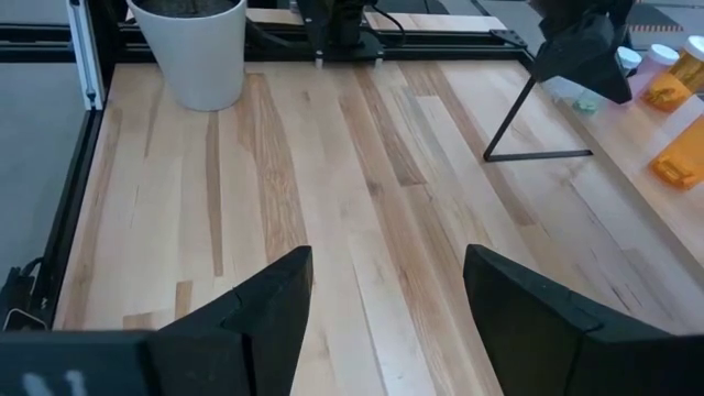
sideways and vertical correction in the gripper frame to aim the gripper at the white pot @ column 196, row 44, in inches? To center the white pot @ column 196, row 44 on the tool axis, the gripper moves 7.7 inches to the left and 3.2 inches up.
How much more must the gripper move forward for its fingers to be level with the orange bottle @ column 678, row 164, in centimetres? The orange bottle @ column 678, row 164: 20.7 centimetres.
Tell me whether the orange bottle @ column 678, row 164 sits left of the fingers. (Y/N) N
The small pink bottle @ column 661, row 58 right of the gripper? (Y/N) Y
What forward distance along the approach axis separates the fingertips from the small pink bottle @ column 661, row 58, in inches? Estimated 10.8 inches.
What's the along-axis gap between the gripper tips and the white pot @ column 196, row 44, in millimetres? Roughly 348 millimetres.
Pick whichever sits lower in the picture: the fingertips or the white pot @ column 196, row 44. In the picture, the fingertips appear lower than the white pot @ column 196, row 44.
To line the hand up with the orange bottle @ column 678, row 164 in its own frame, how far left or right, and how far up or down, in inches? Go 10.7 inches to the right and 0.9 inches down.
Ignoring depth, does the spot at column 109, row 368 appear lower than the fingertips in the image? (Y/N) Y.
